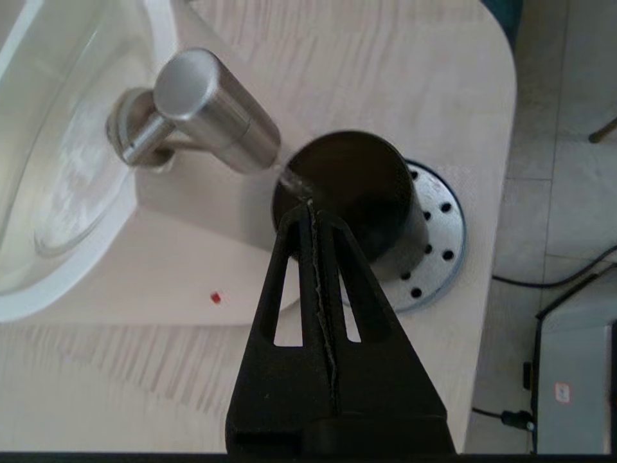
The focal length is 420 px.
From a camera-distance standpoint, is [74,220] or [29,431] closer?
[74,220]

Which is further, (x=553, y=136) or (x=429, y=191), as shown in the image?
(x=553, y=136)

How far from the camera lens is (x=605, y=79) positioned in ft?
3.264

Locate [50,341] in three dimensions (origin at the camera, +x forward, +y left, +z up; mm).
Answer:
(503, 329, -141)

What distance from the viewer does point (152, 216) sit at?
184 mm

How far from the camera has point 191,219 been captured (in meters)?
0.207

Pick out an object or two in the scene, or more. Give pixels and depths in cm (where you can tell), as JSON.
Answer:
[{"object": "thin clear streak like water", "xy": [296, 183]}, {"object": "dark cup", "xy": [354, 186], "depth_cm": 22.1}, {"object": "perforated round drip tray", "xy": [441, 226], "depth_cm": 31.3}, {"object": "brushed-metal dispenser tap", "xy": [213, 109], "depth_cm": 12.6}]

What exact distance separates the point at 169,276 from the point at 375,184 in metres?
0.118

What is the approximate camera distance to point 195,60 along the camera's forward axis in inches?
4.84

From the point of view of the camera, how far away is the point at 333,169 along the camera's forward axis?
0.225 meters

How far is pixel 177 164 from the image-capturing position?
0.639 ft

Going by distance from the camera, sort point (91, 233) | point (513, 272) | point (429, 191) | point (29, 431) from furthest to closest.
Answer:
point (513, 272) > point (29, 431) > point (429, 191) > point (91, 233)

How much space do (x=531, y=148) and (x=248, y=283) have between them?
0.952 m

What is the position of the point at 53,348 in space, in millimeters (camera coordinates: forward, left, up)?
(499, 323, -149)

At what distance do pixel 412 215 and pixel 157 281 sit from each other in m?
0.136

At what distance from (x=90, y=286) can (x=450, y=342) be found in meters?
0.269

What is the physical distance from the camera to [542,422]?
690 mm

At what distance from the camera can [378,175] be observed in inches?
8.55
